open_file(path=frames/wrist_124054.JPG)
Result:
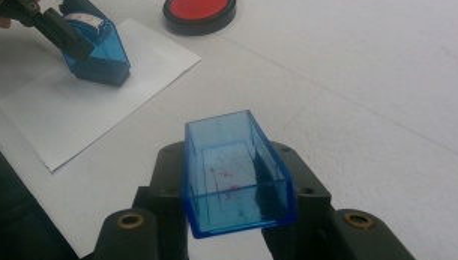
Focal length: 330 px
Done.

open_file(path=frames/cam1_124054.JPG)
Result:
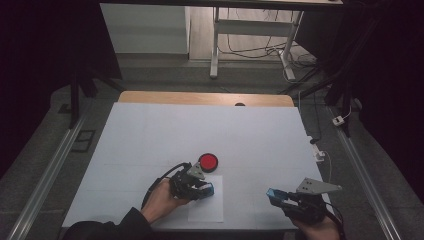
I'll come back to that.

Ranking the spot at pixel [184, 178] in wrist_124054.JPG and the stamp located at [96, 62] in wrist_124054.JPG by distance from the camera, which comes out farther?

The stamp located at [96, 62] in wrist_124054.JPG.

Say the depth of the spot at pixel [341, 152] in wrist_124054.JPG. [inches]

Approximately 8.5 in.

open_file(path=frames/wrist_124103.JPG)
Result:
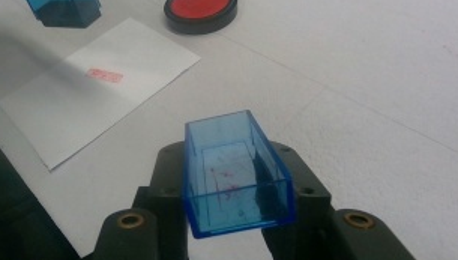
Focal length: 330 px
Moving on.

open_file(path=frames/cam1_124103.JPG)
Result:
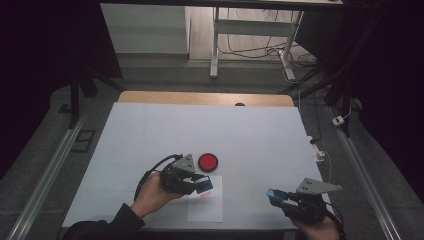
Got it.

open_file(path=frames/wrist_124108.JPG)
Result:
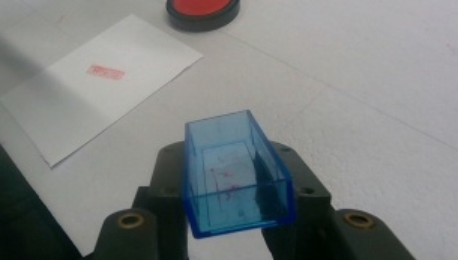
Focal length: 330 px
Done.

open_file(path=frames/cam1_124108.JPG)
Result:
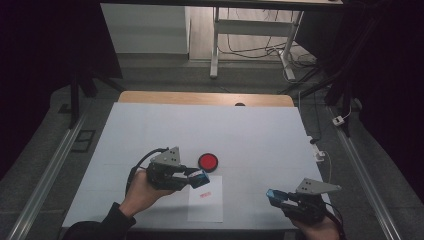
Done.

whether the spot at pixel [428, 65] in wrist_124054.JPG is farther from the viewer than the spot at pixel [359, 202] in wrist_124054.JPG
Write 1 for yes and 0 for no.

1

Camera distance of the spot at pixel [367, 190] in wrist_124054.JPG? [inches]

Approximately 7.8 in.

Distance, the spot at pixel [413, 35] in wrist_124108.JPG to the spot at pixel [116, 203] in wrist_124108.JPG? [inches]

Approximately 10.1 in.

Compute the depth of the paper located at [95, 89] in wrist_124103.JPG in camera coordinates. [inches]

Approximately 10.5 in.

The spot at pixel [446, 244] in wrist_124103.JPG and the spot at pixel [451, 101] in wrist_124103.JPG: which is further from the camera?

The spot at pixel [451, 101] in wrist_124103.JPG.

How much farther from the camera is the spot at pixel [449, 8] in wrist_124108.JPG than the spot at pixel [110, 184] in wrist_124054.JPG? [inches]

3.2 in.

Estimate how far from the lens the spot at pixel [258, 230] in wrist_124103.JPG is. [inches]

Approximately 7.3 in.

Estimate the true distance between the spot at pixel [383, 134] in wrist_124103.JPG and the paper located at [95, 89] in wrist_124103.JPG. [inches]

Approximately 8.6 in.

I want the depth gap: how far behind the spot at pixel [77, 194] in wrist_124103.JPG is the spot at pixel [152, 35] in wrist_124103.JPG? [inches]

Approximately 3.9 in.

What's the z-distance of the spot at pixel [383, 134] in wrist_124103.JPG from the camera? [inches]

Approximately 8.7 in.

